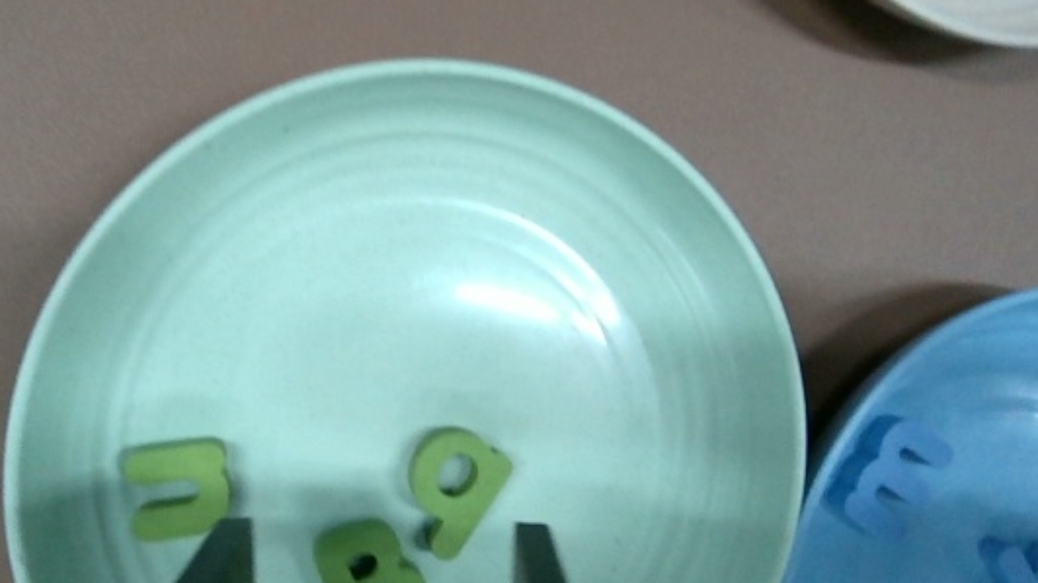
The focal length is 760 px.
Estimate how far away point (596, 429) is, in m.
0.215
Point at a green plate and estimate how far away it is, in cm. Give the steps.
Position in the image: (385, 229)
Edges: (10, 407), (804, 407)
Apparent size = 804 − 10 = 794 px
Actual size ≈ 19.7 cm
Distance = focal length × actual size / apparent size = 760 × 19.7 / 794 = 18.9 cm
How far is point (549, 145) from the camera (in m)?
0.195
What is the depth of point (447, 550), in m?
0.199
